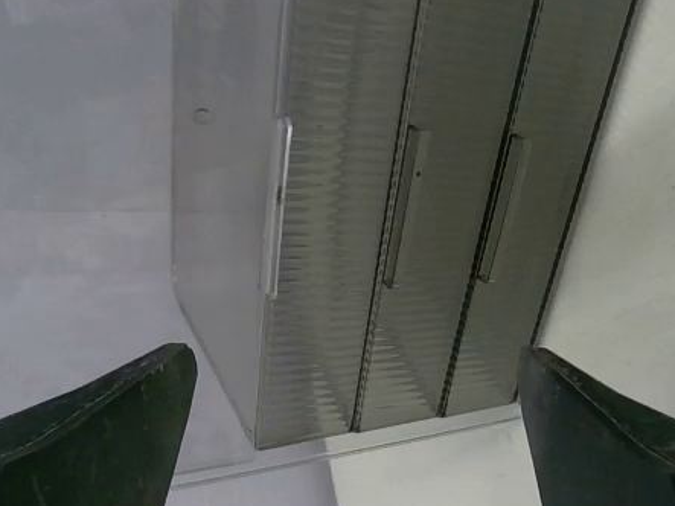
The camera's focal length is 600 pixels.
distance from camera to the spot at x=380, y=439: 31 centimetres
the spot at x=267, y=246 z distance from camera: 23 centimetres
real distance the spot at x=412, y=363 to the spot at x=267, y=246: 10 centimetres
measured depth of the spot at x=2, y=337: 61 centimetres
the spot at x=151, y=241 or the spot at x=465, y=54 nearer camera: the spot at x=465, y=54
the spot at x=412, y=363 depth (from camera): 28 centimetres
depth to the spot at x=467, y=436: 39 centimetres
